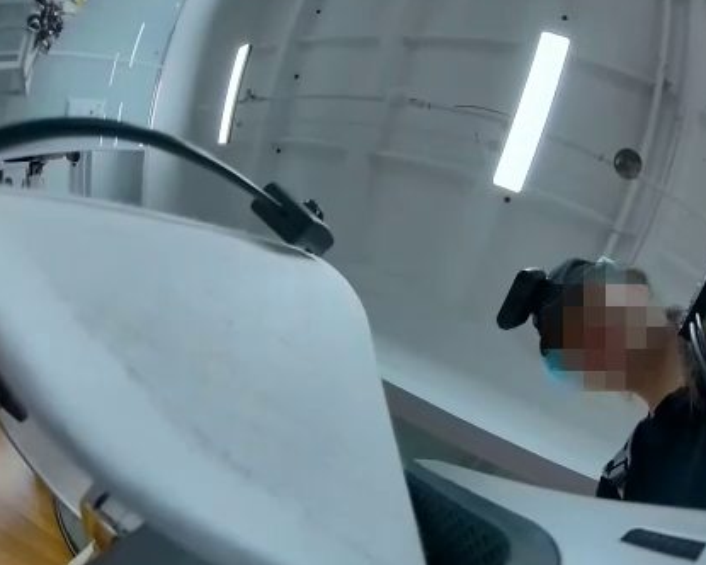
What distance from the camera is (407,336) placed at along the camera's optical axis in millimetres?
2598

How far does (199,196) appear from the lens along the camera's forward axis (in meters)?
3.941

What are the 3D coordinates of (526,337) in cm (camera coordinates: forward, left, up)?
(203.3, -163.1, -47.8)

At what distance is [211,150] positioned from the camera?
3644mm

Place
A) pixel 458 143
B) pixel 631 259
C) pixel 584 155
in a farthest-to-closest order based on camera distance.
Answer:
1. pixel 458 143
2. pixel 584 155
3. pixel 631 259

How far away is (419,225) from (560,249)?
136.3 cm

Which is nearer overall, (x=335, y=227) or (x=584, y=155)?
(x=584, y=155)

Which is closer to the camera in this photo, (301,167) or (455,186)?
(455,186)

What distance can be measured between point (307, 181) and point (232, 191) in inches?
49.13

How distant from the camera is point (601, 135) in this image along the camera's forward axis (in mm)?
1444

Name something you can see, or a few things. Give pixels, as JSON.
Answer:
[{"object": "shade", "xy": [182, 393]}]

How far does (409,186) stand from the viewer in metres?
2.576

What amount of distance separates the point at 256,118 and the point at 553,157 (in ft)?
11.577

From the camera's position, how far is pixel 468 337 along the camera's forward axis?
7.689 feet

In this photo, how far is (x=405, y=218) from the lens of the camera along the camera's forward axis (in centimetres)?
264.7

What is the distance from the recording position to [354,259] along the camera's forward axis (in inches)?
118.85

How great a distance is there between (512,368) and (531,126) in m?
1.968

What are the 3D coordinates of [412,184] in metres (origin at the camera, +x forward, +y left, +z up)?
(2.555, -0.575, 1.011)
